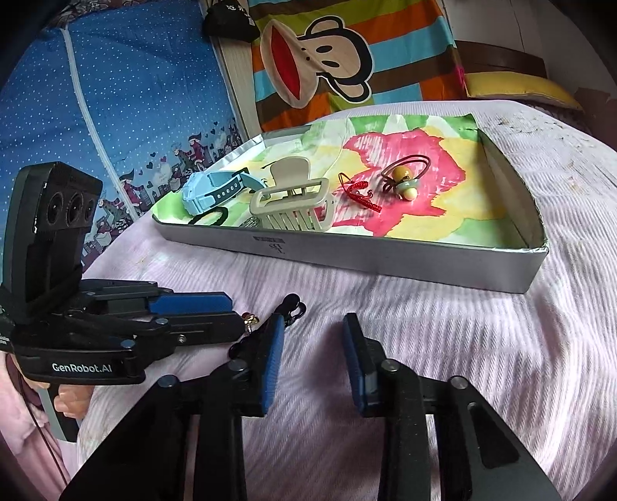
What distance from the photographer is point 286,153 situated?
1.087 ft

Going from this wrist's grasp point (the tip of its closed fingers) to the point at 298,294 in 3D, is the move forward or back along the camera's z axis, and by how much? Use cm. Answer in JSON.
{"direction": "forward", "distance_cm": 2.5}

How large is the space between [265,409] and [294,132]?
380 mm

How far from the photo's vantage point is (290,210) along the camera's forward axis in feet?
0.529

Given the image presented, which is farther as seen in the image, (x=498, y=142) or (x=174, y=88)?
(x=174, y=88)

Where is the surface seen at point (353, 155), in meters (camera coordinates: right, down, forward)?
(0.054, -0.130, 0.272)

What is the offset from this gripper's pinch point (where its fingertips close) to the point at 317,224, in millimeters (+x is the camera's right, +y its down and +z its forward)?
(5, -62, 42)

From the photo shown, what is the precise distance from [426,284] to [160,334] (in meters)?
0.138

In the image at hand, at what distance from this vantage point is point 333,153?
0.954ft

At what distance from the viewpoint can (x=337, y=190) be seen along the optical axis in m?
0.216

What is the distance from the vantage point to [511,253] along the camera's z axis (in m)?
0.082

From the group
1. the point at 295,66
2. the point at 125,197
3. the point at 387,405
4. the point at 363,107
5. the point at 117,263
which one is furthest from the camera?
the point at 295,66

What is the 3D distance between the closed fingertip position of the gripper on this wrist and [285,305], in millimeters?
23

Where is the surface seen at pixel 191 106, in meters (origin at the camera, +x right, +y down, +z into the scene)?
(-0.538, -0.701, 0.812)

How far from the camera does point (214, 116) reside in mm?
935

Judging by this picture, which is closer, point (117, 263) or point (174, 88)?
point (117, 263)

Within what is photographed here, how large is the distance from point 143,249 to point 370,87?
1433 mm

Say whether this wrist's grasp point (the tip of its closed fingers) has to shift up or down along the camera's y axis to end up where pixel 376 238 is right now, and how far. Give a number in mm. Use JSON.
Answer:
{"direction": "up", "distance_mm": 47}

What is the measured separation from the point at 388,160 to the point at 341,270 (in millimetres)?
165

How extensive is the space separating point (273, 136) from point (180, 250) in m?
0.259

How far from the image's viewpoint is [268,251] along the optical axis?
0.167m

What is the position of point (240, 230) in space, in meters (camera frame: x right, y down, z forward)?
(-0.047, -0.020, 0.154)

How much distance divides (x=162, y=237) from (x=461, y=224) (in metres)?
0.299

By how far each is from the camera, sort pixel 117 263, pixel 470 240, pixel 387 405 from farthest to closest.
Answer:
pixel 117 263 → pixel 470 240 → pixel 387 405

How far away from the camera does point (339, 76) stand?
1067mm

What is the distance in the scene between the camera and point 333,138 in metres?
0.308

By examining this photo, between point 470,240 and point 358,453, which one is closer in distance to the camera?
point 358,453
